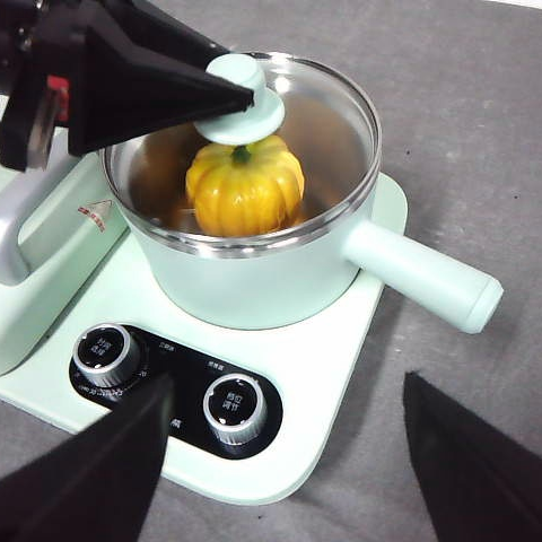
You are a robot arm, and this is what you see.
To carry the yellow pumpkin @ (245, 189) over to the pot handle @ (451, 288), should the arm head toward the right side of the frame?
yes
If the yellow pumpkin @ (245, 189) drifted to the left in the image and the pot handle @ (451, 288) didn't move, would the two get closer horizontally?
no
